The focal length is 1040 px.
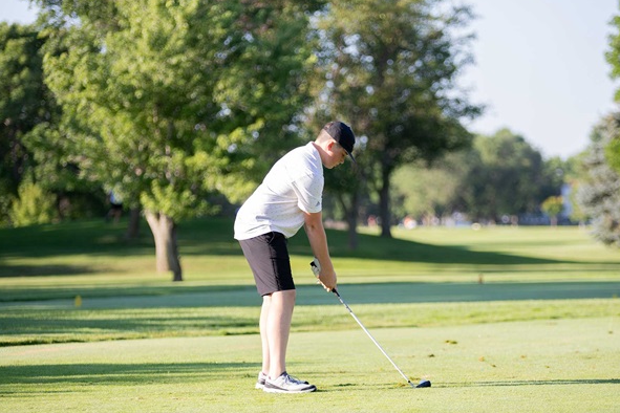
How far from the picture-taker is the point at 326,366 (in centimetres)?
1031

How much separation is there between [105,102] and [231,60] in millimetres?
5598

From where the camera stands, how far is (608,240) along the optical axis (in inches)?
3117

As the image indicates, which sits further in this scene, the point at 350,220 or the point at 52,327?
the point at 350,220

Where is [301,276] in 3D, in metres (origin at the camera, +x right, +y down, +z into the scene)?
(-0.36, 3.03, 45.24)

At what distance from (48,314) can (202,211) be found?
15654 millimetres

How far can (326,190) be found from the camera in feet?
200

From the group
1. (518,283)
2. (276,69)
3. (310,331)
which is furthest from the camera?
(276,69)

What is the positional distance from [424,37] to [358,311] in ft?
158

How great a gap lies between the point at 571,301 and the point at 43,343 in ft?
41.7

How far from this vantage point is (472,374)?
370 inches

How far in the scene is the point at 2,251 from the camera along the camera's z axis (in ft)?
173

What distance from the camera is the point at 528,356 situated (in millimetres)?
11180

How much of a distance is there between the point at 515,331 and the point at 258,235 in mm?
7722

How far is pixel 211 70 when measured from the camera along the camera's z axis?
37.1 metres

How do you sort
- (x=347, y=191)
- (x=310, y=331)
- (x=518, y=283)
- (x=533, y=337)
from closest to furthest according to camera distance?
(x=533, y=337) < (x=310, y=331) < (x=518, y=283) < (x=347, y=191)

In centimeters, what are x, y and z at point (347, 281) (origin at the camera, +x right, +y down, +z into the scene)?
(133, 263, 3649)

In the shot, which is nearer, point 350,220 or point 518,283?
point 518,283

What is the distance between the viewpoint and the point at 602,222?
3109 inches

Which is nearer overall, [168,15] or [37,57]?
[168,15]

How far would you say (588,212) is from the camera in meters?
79.0

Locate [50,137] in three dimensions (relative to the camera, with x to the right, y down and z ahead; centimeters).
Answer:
(-1033, -274, 4166)

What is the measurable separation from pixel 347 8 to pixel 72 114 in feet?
90.3
